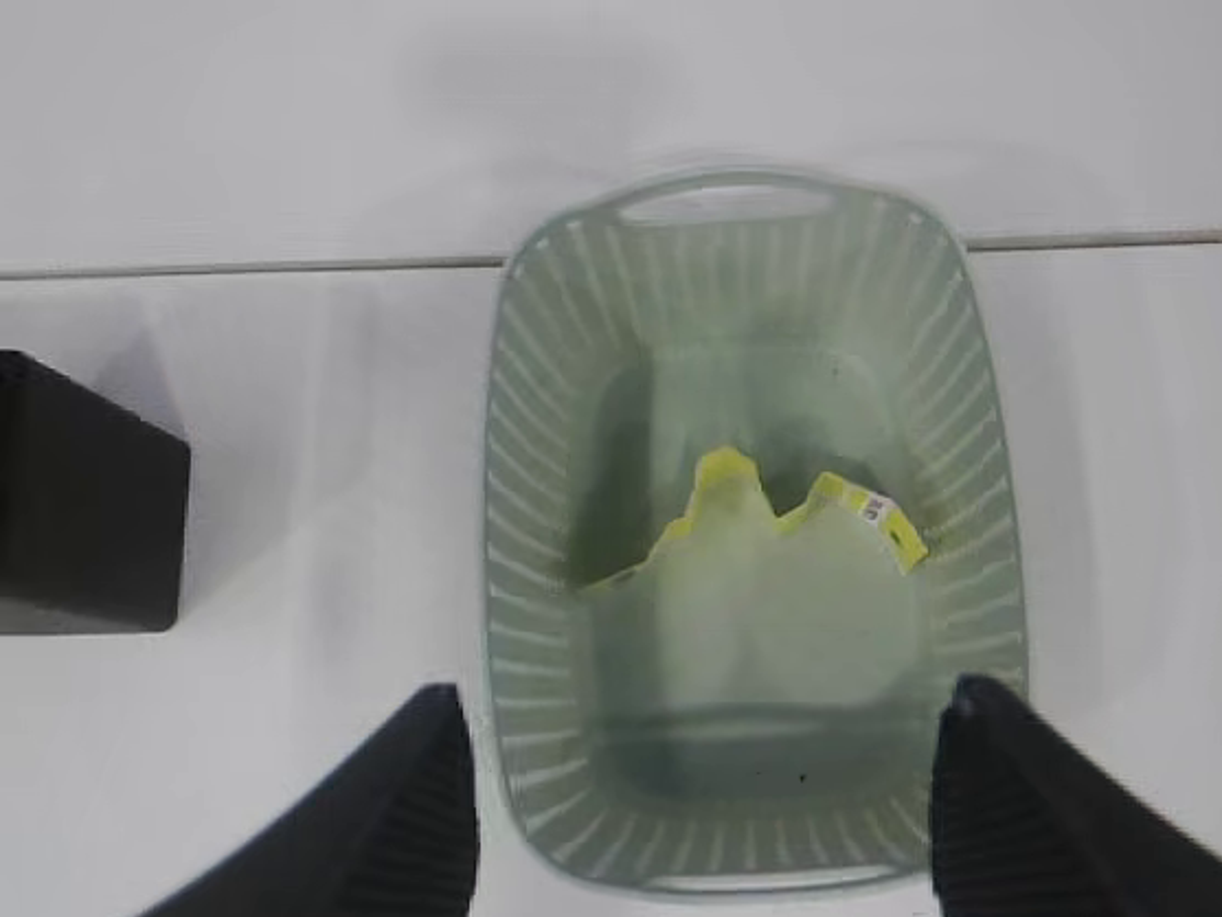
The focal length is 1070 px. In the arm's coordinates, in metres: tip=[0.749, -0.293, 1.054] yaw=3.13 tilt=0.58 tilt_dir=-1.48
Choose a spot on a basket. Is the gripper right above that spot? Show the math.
Basket: pixel (540, 549)
Spot straight below the gripper: (729, 666)
Error right in the picture ~ -0.062 m
Error up in the picture ~ 0.038 m
Picture right, in the arm's axes = (cos(yaw), sin(yaw)) = (cos(3.13), sin(3.13)) = (-1.000, 0.012)
Picture up, in the arm's axes = (-sin(yaw), cos(yaw)) = (-0.012, -1.000)
Move = error right * picture right + error up * picture up = -0.062 * (-1.000, 0.012) + 0.038 * (-0.012, -1.000) = (0.062, -0.039) m
Goal = tip + move = (0.749, -0.293) + (0.062, -0.039) = (0.811, -0.332) m
Length of the move = sqrt(0.062**2 + (-0.039)**2) = 0.073 m
Lined up (within 0.02 m)? 0.073 >= 0.02, so no
